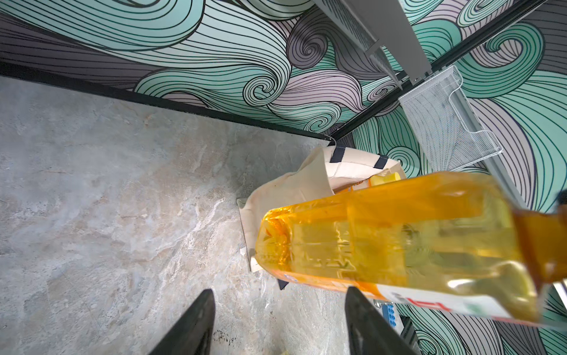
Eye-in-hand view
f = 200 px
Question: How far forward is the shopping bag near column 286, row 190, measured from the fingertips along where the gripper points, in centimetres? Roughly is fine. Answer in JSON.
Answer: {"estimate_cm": 22}

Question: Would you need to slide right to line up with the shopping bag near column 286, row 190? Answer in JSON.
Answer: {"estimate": true}

